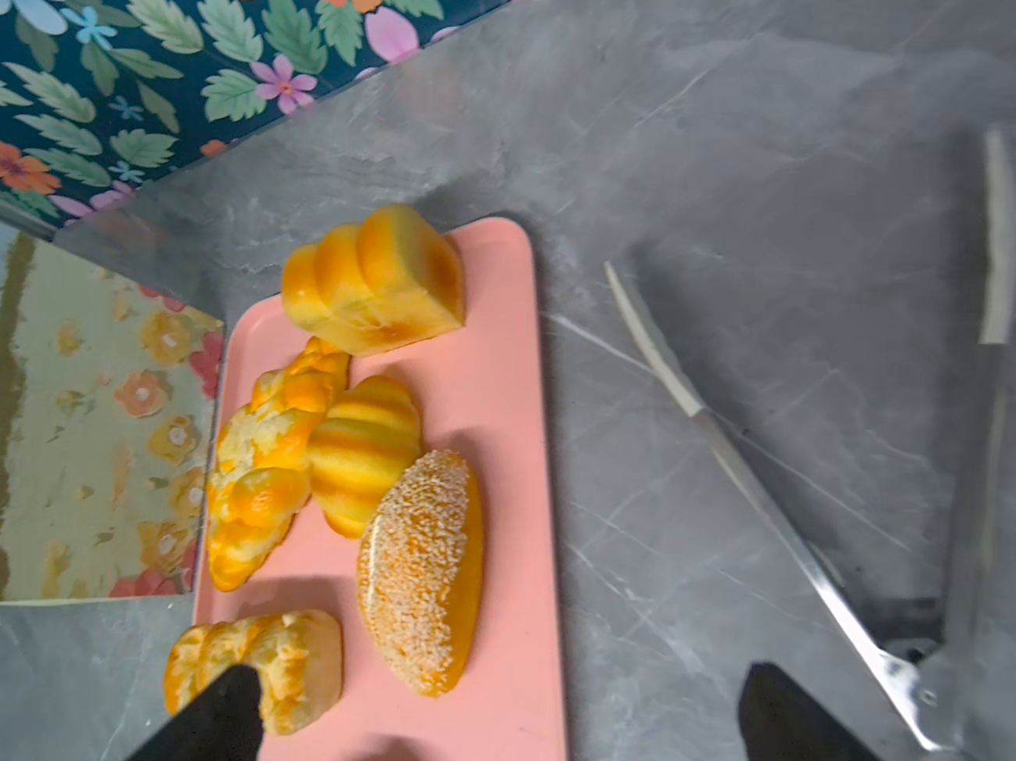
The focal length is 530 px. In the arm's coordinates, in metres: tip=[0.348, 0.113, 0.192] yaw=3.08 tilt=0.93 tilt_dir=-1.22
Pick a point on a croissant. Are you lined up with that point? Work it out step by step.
Croissant: at (365, 439)
Spot straight below the gripper: (677, 637)
Offset right in the image ~ -0.150 m
Offset up in the image ~ 0.095 m
Image right, in the arm's axes = (cos(yaw), sin(yaw)) = (cos(3.08), sin(3.08)) = (-0.998, 0.062)
Image up, in the arm's axes = (-sin(yaw), cos(yaw)) = (-0.062, -0.998)
Move = offset right * image right + offset up * image up = -0.150 * (-0.998, 0.062) + 0.095 * (-0.062, -0.998) = (0.144, -0.104) m
Goal = tip + move = (0.348, 0.113) + (0.144, -0.104) = (0.492, 0.009) m
Length of the move = sqrt(0.144**2 + (-0.104)**2) = 0.178 m
Lined up (within 0.02 m)? 0.178 >= 0.02, so no
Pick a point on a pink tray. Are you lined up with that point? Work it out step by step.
Pink tray: at (475, 746)
Spot straight below the gripper: (677, 637)
Offset right in the image ~ -0.105 m
Offset up in the image ~ -0.050 m
Image right, in the arm's axes = (cos(yaw), sin(yaw)) = (cos(3.08), sin(3.08)) = (-0.998, 0.062)
Image up, in the arm's axes = (-sin(yaw), cos(yaw)) = (-0.062, -0.998)
Move = offset right * image right + offset up * image up = -0.105 * (-0.998, 0.062) + (-0.050) * (-0.062, -0.998) = (0.108, 0.043) m
Goal = tip + move = (0.348, 0.113) + (0.108, 0.043) = (0.456, 0.156) m
Length of the move = sqrt(0.108**2 + 0.043**2) = 0.116 m
Lined up (within 0.02 m)? 0.116 >= 0.02, so no
